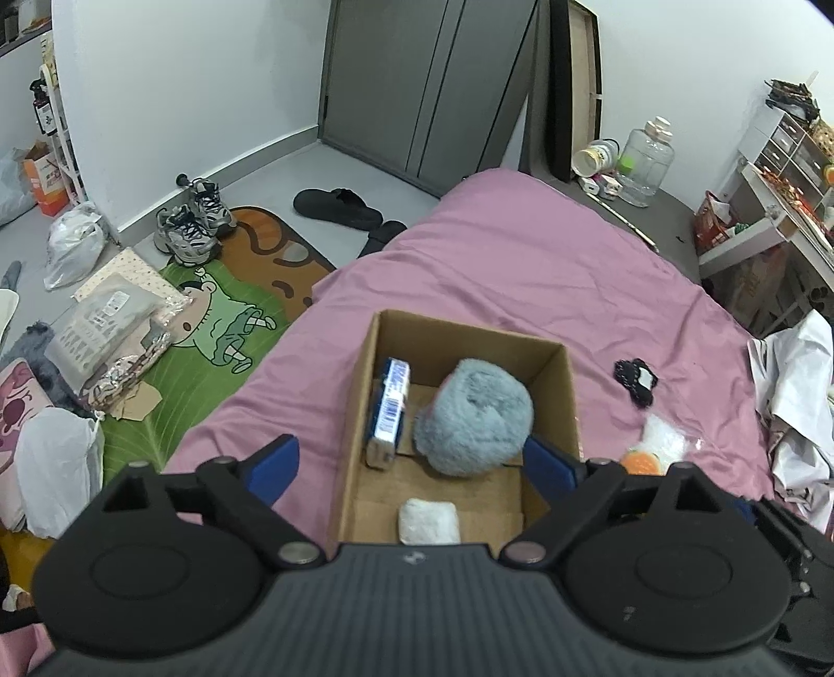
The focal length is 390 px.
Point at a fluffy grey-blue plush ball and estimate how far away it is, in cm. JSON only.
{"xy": [474, 420], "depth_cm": 27.4}
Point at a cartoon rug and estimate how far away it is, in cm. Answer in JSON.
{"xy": [223, 312], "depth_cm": 89.4}
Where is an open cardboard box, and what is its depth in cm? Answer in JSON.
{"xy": [566, 396], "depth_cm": 27.7}
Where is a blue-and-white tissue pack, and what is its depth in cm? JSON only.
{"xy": [388, 411], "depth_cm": 27.8}
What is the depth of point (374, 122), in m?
1.277
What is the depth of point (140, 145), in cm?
80.6
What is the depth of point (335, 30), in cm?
105.4
